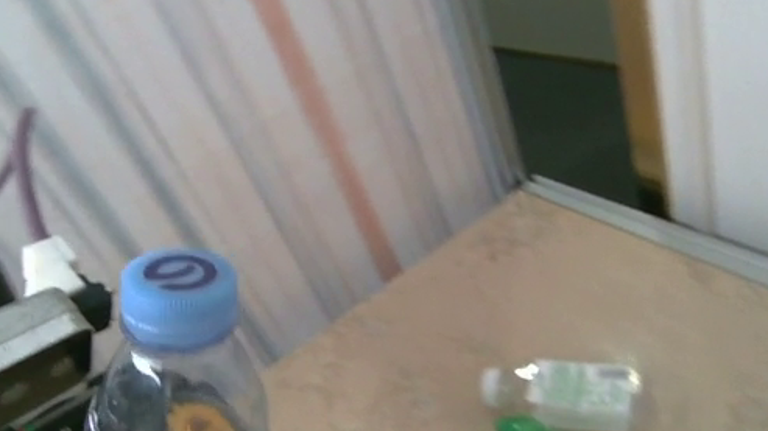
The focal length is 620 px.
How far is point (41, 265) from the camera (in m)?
0.244
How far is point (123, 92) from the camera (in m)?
0.694
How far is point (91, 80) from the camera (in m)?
0.674
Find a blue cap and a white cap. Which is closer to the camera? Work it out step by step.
Blue cap: pixel (178, 291), depth ≈ 16.2 cm
White cap: pixel (493, 375), depth ≈ 63.2 cm
Compare the depths: 16.2 < 63.2
Closer: blue cap
